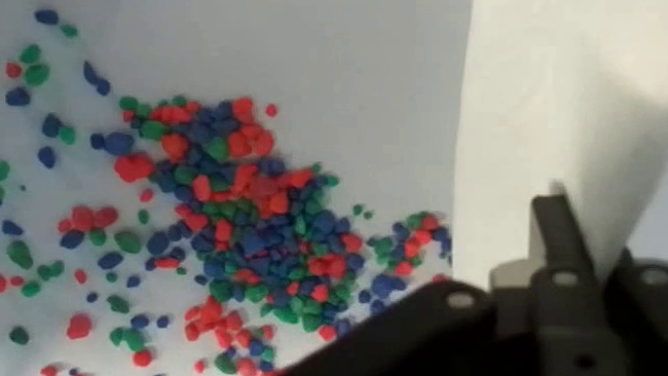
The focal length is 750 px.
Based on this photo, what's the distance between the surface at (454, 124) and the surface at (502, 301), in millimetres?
roughly 131 mm
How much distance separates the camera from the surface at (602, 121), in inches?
roughly 5.7 in
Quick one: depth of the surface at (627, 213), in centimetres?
roughly 14.0 cm
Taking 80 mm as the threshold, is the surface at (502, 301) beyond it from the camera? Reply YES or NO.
YES
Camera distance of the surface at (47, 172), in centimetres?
roughly 26.4 cm
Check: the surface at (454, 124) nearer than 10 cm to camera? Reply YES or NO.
NO
